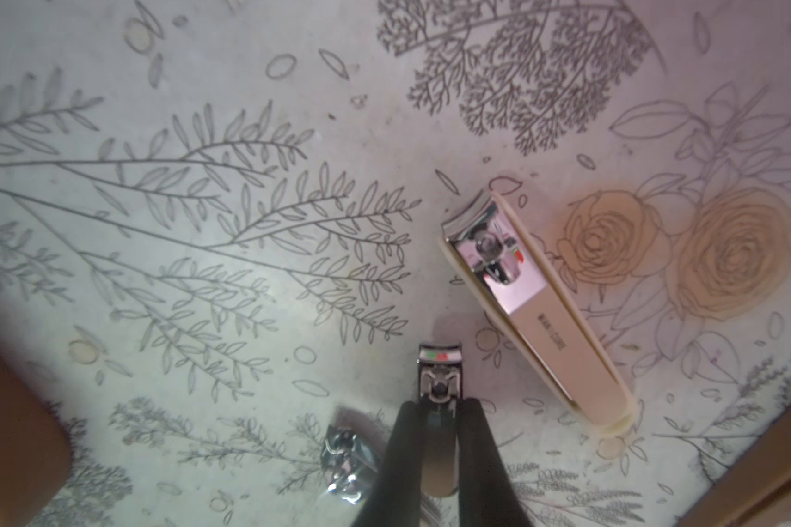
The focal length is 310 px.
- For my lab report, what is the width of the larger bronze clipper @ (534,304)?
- 0.019 m
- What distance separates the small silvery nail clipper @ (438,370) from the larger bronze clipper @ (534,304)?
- 0.036 m
